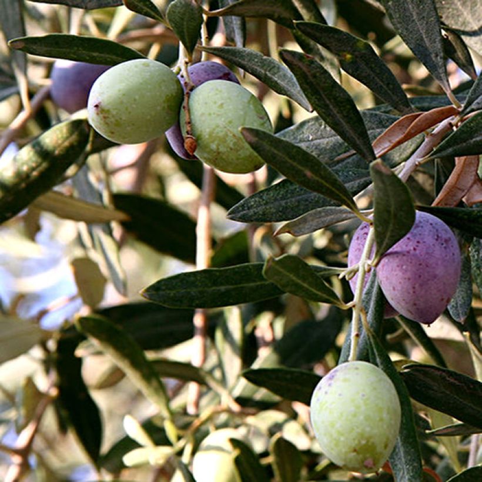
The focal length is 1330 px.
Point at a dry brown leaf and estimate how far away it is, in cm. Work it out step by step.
Location: (410, 128)
Edge pixels: (373, 147), (453, 106)
Size in pixels = √((453 − 373)² + (147 − 106)²) = 90 px
Actual size ≈ 2.1 cm
Depth = focal length × actual size / size in pixels = 1330 × 2.1 / 90 = 31.0 cm
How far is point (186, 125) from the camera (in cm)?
28.4
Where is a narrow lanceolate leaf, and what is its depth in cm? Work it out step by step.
Location: (213, 287)
Edge pixels: (141, 293), (273, 283)
Size in pixels = √((273 − 141)² + (293 − 283)²) = 132 px
Actual size ≈ 3.1 cm
Depth = focal length × actual size / size in pixels = 1330 × 3.1 / 132 = 31.2 cm
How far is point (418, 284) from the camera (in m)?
0.28
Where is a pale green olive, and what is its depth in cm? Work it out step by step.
Location: (356, 416)
Edge pixels: (350, 362), (363, 472)
Size in pixels = √((363 − 350)² + (472 − 362)²) = 111 px
Actual size ≈ 2.1 cm
Depth = focal length × actual size / size in pixels = 1330 × 2.1 / 111 = 25.2 cm
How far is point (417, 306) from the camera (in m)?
0.28
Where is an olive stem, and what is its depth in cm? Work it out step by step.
Location: (360, 294)
Edge pixels: (350, 360), (370, 226)
Size in pixels = √((370 − 350)² + (360 − 226)²) = 135 px
Actual size ≈ 2.8 cm
Depth = focal length × actual size / size in pixels = 1330 × 2.8 / 135 = 27.6 cm
